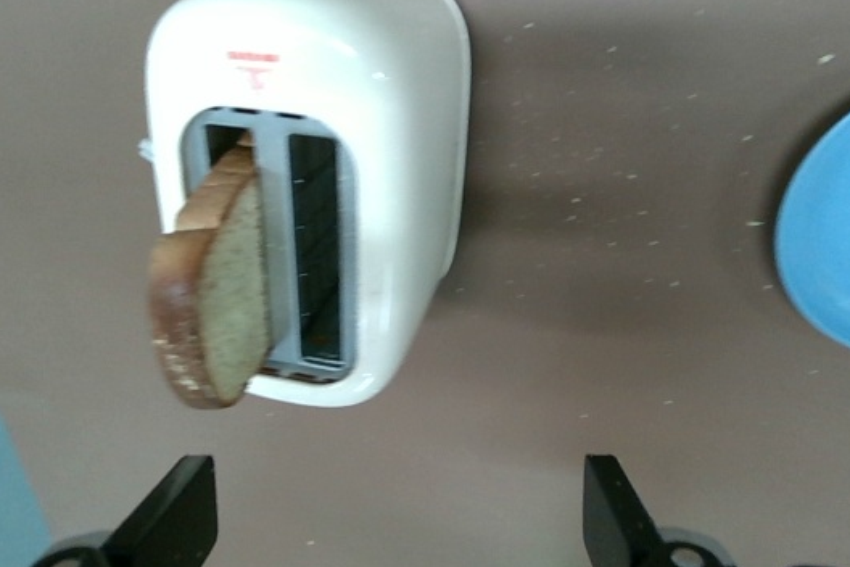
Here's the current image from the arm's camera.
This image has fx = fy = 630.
forward distance from the jaw tips along the gripper's pointing direction to the tan bread slice at (208, 302) (millimeters):
97
sideways alignment to the tan bread slice at (208, 302) (millimeters; positive means right):
-87
Wrist camera up/down from the gripper's centerline toward the tan bread slice at (208, 302):
up
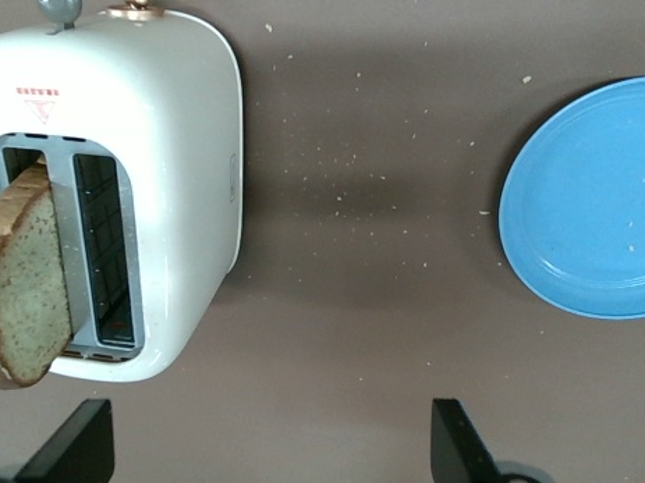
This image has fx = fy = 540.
forward distance from the jaw tips along the gripper's pointing direction to the bread slice at (4, 297) (millimeters):
103
sideways alignment to the toaster at (123, 96) (millimeters; count right as positive):
-84
Wrist camera up/down from the gripper's centerline toward the toaster at (123, 96):
up
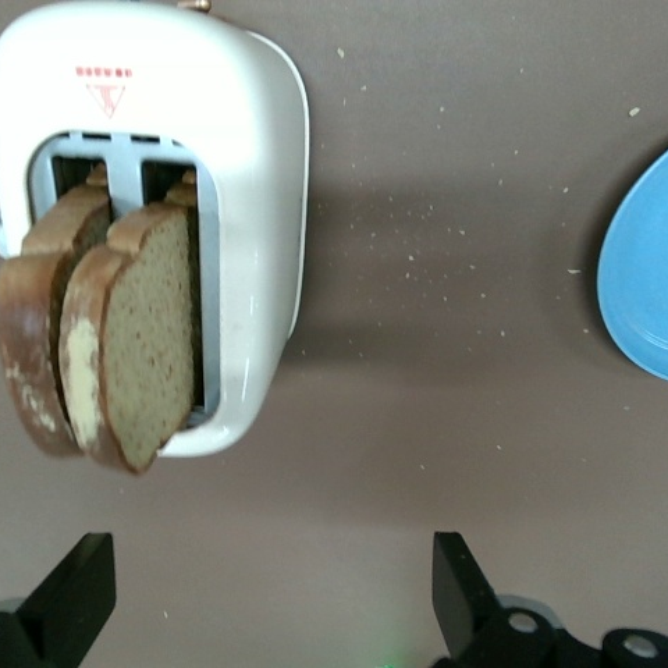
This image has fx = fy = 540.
forward distance from the jaw tips along the gripper's pointing direction to the bread slice at (127, 355) (millimeters):
52
sideways alignment to the bread slice at (127, 355) (millimeters; positive means right):
-61
Wrist camera up/down from the gripper's centerline toward the bread slice at (127, 355):
up
